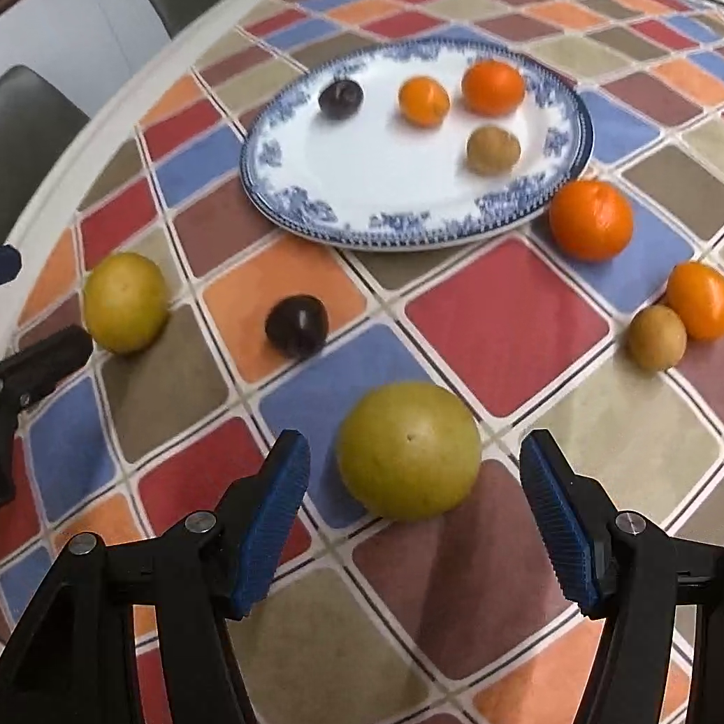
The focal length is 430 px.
Which one would leave more free room on a small plate if set down on it, the brown round fruit at (658, 337) or the green fruit at (409, 447)? Format: JSON
Answer:
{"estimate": "the brown round fruit"}
If the brown round fruit at (658, 337) were nudged slightly to the right from the camera's view, would the brown round fruit at (658, 337) and the green fruit at (409, 447) end up closer together or further apart? Format: JSON
Answer:
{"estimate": "further apart"}
Which would more easily pass through a narrow gap, the brown round fruit at (658, 337) or the green fruit at (409, 447)? Format: JSON
Answer:
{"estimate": "the brown round fruit"}
If the brown round fruit at (658, 337) is nudged a bit to the left in the camera view, does the horizontal gap between it and the green fruit at (409, 447) shrink? Format: JSON
Answer:
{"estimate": "yes"}
